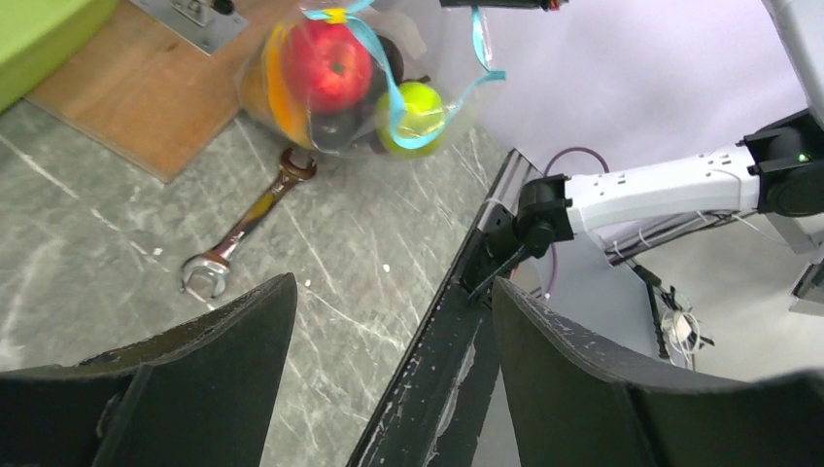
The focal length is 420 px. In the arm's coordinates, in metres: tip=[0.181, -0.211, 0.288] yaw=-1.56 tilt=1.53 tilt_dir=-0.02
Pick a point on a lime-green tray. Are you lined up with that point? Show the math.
Lime-green tray: at (47, 26)
Spot straight below the gripper: (217, 424)
Gap right in the image ≈ -0.208 m
Gap up in the image ≈ 0.230 m
Image right, in the arm's axes = (cos(yaw), sin(yaw)) = (cos(-1.56), sin(-1.56)) = (0.011, -1.000)
Image up, in the arm's axes = (-sin(yaw), cos(yaw)) = (1.000, 0.011)
Move = gap right × image right + gap up × image up = -0.208 × (0.011, -1.000) + 0.230 × (1.000, 0.011) = (0.228, 0.211) m
Goal = tip + move = (0.181, -0.211) + (0.228, 0.211) = (0.409, 0.000) m
Length of the move = √(0.228² + 0.211²) = 0.311 m
Lined up (within 0.02 m)? 0.311 ≥ 0.02, so no
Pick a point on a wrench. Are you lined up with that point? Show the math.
Wrench: at (204, 269)
Spot straight below the gripper: (217, 424)
Gap right in the image ≈ -0.047 m
Gap up in the image ≈ 0.126 m
Image right, in the arm's axes = (cos(yaw), sin(yaw)) = (cos(-1.56), sin(-1.56)) = (0.011, -1.000)
Image up, in the arm's axes = (-sin(yaw), cos(yaw)) = (1.000, 0.011)
Move = gap right × image right + gap up × image up = -0.047 × (0.011, -1.000) + 0.126 × (1.000, 0.011) = (0.125, 0.048) m
Goal = tip + move = (0.181, -0.211) + (0.125, 0.048) = (0.306, -0.163) m
Length of the move = √(0.125² + 0.048²) = 0.134 m
Lined up (within 0.02 m)? 0.134 ≥ 0.02, so no
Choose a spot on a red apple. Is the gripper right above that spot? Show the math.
Red apple: at (325, 57)
Spot straight below the gripper: (217, 424)
Gap right in the image ≈ -0.022 m (as if seen from straight overhead; perspective puts the point's pixel right of the landing spot)
Gap up in the image ≈ 0.244 m
Image right, in the arm's axes = (cos(yaw), sin(yaw)) = (cos(-1.56), sin(-1.56)) = (0.011, -1.000)
Image up, in the arm's axes = (-sin(yaw), cos(yaw)) = (1.000, 0.011)
Move = gap right × image right + gap up × image up = -0.022 × (0.011, -1.000) + 0.244 × (1.000, 0.011) = (0.244, 0.025) m
Goal = tip + move = (0.181, -0.211) + (0.244, 0.025) = (0.425, -0.186) m
Length of the move = √(0.244² + 0.025²) = 0.245 m
Lined up (within 0.02 m)? 0.245 ≥ 0.02, so no
